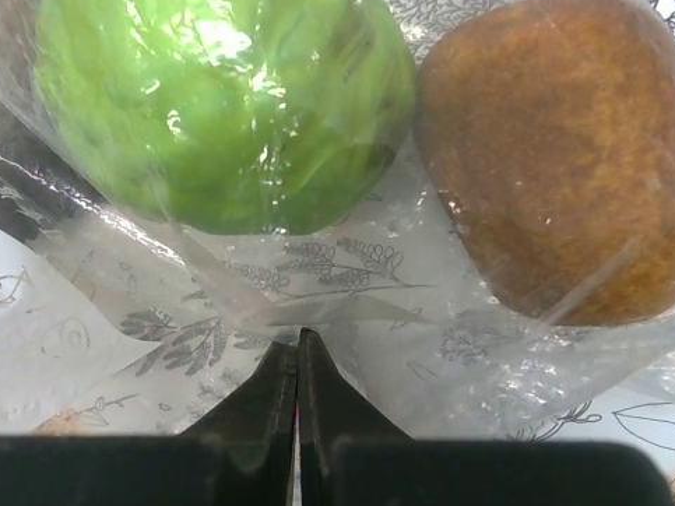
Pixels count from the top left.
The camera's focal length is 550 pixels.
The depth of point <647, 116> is 4.3 inches.
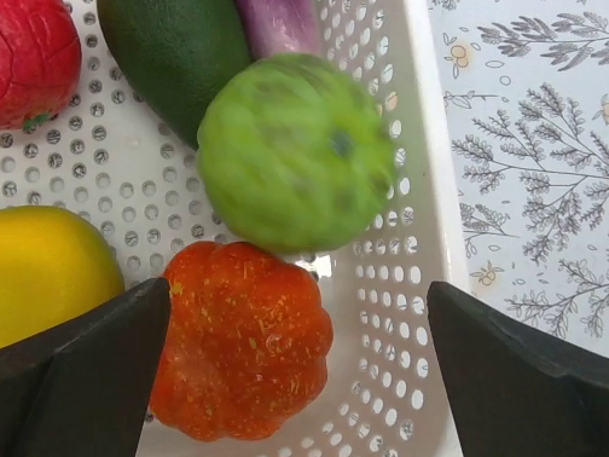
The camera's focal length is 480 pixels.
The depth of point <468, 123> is 10.5 inches.
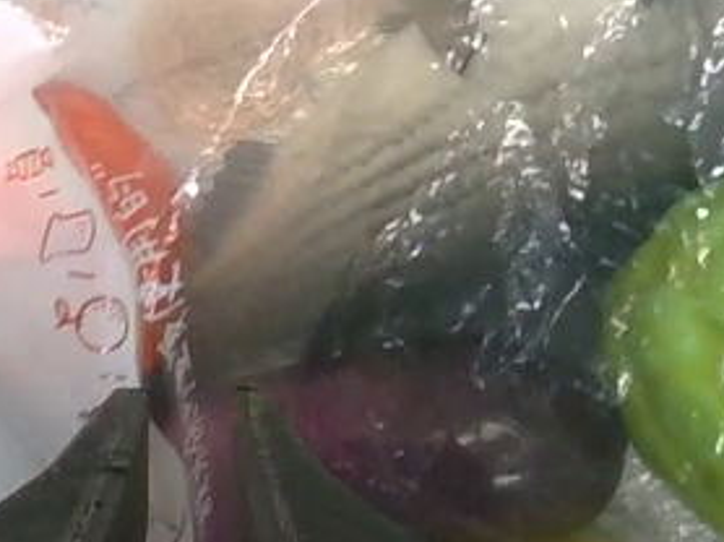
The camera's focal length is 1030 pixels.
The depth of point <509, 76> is 7.6 inches.
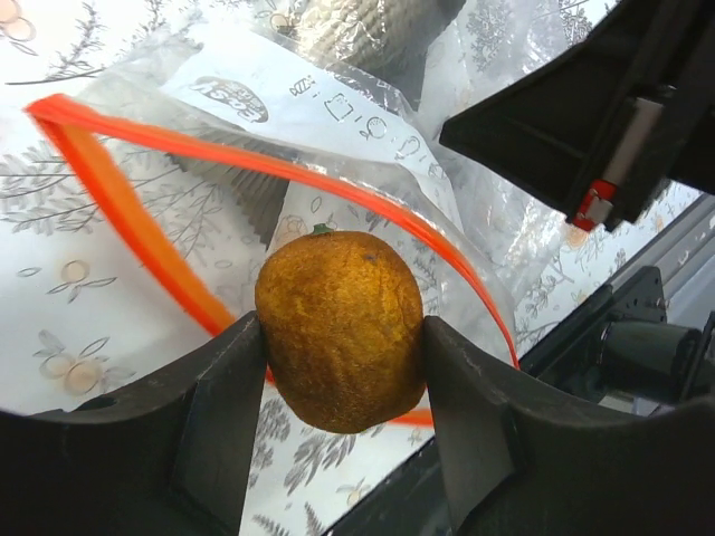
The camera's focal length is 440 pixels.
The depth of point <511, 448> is 2.7 inches.
